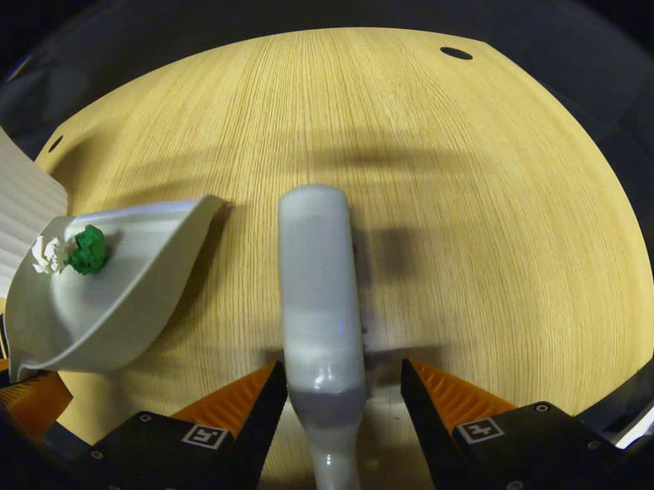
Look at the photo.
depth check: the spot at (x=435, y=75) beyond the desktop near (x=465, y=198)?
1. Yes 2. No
1
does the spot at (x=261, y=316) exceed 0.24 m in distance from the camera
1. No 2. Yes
1
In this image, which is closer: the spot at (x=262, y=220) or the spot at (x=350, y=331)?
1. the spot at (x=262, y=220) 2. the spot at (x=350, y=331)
2
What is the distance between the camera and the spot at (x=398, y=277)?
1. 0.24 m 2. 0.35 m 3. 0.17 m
3
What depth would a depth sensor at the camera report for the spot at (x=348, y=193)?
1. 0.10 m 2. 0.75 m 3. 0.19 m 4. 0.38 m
3
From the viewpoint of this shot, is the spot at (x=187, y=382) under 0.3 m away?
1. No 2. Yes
2
